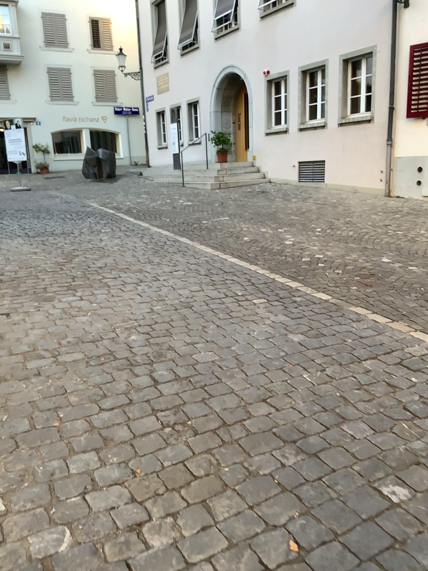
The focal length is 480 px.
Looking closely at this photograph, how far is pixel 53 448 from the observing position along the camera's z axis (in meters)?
2.10

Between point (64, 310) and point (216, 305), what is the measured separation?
4.08 ft

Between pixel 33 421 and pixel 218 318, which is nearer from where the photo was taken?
pixel 33 421

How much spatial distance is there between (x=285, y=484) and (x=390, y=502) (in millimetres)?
408

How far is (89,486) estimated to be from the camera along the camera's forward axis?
1.88 m

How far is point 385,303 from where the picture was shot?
4266mm

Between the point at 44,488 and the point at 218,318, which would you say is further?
the point at 218,318

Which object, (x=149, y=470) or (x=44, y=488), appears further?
(x=149, y=470)

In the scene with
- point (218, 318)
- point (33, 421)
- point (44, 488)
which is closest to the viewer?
point (44, 488)

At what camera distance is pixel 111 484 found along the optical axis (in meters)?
1.91

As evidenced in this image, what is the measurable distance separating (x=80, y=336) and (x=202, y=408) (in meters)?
1.21

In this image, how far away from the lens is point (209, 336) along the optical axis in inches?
135

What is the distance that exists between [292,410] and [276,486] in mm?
618

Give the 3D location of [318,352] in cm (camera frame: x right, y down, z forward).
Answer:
(72, 50, 325)

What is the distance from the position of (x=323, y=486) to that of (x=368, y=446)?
1.34ft

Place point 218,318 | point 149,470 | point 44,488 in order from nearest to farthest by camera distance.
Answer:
point 44,488 < point 149,470 < point 218,318

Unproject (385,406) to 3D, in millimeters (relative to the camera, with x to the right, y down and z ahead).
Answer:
(941, 691, 2605)

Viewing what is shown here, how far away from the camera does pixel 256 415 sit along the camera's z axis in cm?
244

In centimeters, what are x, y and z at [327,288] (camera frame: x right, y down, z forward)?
(113, 8, 472)

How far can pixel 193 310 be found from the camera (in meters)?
3.97

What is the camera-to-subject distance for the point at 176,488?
6.24 ft

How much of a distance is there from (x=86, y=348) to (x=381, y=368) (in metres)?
1.91

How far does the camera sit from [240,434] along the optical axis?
2.27 m
